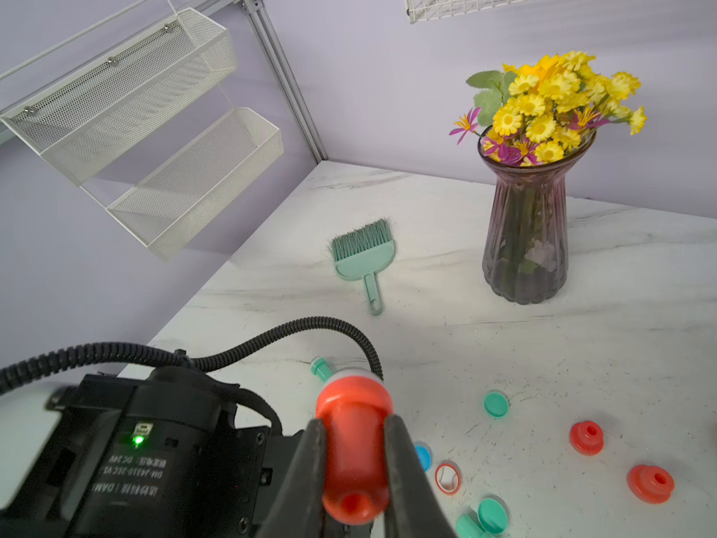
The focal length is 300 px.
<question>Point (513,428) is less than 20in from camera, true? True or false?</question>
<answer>true</answer>
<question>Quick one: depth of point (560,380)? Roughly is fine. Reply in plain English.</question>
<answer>14in, roughly.</answer>
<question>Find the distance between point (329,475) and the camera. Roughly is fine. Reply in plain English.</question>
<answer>3in.</answer>
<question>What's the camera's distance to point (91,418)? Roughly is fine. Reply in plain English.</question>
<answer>About 6in.</answer>
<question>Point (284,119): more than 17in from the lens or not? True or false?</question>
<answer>true</answer>
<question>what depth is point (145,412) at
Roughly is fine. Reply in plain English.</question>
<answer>Approximately 6in.</answer>
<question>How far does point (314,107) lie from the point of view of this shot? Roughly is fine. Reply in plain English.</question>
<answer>Approximately 30in.</answer>
